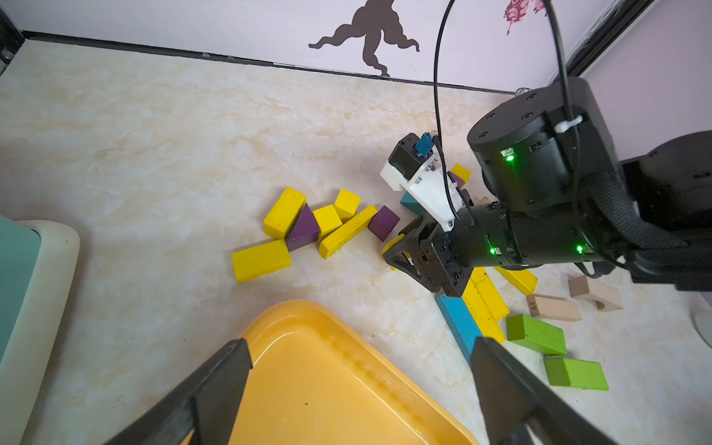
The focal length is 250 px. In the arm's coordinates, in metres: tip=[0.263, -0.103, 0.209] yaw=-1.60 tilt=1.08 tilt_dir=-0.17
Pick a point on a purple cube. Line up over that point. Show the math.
Purple cube: at (384, 221)
Spot straight below the gripper: (313, 377)
Gap right in the picture ≈ 0.077 m
Gap up in the picture ≈ 0.168 m
Picture right, in the arm's axes = (cos(yaw), sin(yaw)) = (cos(-1.60), sin(-1.60)) = (-0.029, -1.000)
Picture up, in the arm's axes = (-sin(yaw), cos(yaw)) = (1.000, -0.029)
Move = gap right · picture right + gap up · picture up = 0.077 · (-0.029, -1.000) + 0.168 · (1.000, -0.029) = (0.166, -0.082) m
Goal = tip + move = (0.263, -0.103) + (0.166, -0.082) = (0.429, -0.185) m
Length of the move = √(0.166² + (-0.082)²) = 0.185 m
Lined up already (within 0.02 m)? 0.185 ≥ 0.02, so no
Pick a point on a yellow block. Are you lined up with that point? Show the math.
Yellow block: at (283, 215)
Spot straight below the gripper: (313, 377)
Gap right in the picture ≈ -0.055 m
Gap up in the picture ≈ 0.155 m
Picture right, in the arm's axes = (cos(yaw), sin(yaw)) = (cos(-1.60), sin(-1.60)) = (-0.029, -1.000)
Picture up, in the arm's axes = (-sin(yaw), cos(yaw)) = (1.000, -0.029)
Move = gap right · picture right + gap up · picture up = -0.055 · (-0.029, -1.000) + 0.155 · (1.000, -0.029) = (0.157, 0.051) m
Goal = tip + move = (0.263, -0.103) + (0.157, 0.051) = (0.420, -0.052) m
Length of the move = √(0.157² + 0.051²) = 0.165 m
Lined up (within 0.02 m)? 0.165 ≥ 0.02, so no
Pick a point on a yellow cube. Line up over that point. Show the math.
Yellow cube: at (347, 200)
Spot straight below the gripper: (313, 377)
Gap right in the picture ≈ 0.024 m
Gap up in the picture ≈ 0.192 m
Picture right, in the arm's axes = (cos(yaw), sin(yaw)) = (cos(-1.60), sin(-1.60)) = (-0.029, -1.000)
Picture up, in the arm's axes = (-sin(yaw), cos(yaw)) = (1.000, -0.029)
Move = gap right · picture right + gap up · picture up = 0.024 · (-0.029, -1.000) + 0.192 · (1.000, -0.029) = (0.191, -0.030) m
Goal = tip + move = (0.263, -0.103) + (0.191, -0.030) = (0.454, -0.133) m
Length of the move = √(0.191² + (-0.030)²) = 0.193 m
Lined up already (within 0.02 m)? 0.193 ≥ 0.02, so no
